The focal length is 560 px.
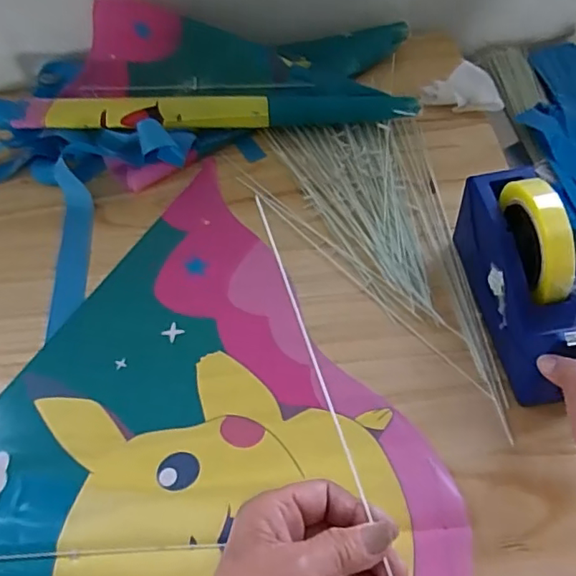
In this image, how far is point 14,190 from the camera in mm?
735

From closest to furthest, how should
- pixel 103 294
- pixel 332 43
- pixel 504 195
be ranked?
pixel 504 195 → pixel 103 294 → pixel 332 43

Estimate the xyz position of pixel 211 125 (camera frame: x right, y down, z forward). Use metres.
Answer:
(-0.097, -0.208, 0.719)

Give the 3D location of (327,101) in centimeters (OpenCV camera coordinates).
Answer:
(5.1, -24.5, 73.7)

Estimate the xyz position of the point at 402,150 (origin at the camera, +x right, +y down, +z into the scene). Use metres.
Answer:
(0.141, -0.170, 0.688)

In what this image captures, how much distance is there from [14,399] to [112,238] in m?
0.210

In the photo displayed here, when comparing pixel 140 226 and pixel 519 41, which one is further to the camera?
pixel 519 41

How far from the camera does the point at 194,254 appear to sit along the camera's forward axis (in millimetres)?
641

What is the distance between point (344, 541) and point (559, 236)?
0.962 feet

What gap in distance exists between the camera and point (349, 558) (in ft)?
0.970

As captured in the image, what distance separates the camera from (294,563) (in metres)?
0.277

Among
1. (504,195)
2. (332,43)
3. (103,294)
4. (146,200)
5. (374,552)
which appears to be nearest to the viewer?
(374,552)

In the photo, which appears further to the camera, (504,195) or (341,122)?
(341,122)

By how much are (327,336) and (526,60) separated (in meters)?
0.587

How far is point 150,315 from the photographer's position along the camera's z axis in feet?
1.981

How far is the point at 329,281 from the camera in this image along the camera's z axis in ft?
1.939

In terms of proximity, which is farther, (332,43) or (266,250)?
(332,43)

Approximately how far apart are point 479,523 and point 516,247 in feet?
0.751

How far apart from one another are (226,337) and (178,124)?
304 mm

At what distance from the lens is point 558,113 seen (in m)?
0.751

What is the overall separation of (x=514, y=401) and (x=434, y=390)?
70mm

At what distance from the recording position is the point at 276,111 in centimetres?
73.9

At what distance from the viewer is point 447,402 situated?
503mm
